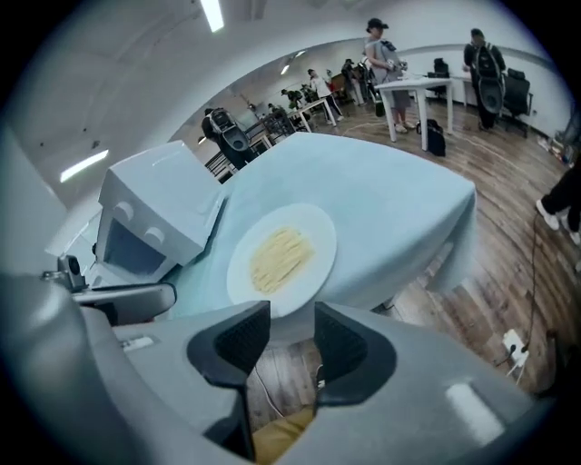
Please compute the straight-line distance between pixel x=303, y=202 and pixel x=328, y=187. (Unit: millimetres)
44
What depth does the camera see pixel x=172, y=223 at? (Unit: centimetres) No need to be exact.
21
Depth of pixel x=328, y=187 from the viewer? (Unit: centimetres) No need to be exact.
20
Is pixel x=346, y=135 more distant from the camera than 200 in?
No
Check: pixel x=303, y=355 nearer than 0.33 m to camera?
No
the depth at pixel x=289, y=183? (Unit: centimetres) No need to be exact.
27
